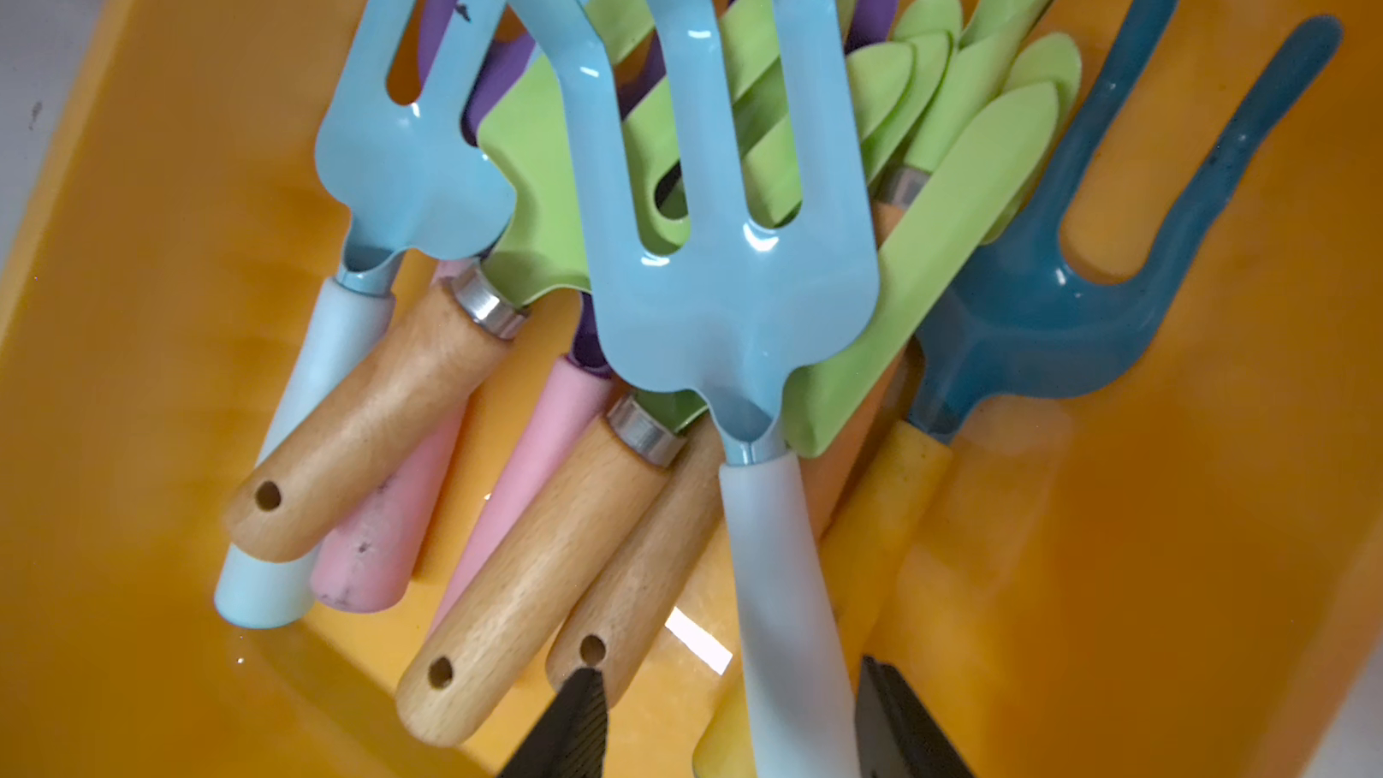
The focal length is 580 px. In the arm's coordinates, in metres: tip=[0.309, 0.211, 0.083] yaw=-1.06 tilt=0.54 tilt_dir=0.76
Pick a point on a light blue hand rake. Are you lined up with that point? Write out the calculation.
Light blue hand rake: at (727, 284)
Spot straight below the gripper: (764, 644)
Gap right in the image ≈ -0.011 m
Gap up in the image ≈ 0.071 m
Image right, in the arm's axes = (cos(yaw), sin(yaw)) = (cos(-1.06), sin(-1.06)) = (0.489, -0.872)
Image up, in the arm's axes = (-sin(yaw), cos(yaw)) = (0.872, 0.489)
Move = gap right * image right + gap up * image up = -0.011 * (0.489, -0.872) + 0.071 * (0.872, 0.489) = (0.057, 0.044) m
Target = tip + move = (0.309, 0.211) + (0.057, 0.044) = (0.366, 0.255) m
Length of the move = sqrt(0.057^2 + 0.044^2) = 0.072 m
Lined up (within 0.02 m)? 0.072 >= 0.02, so no
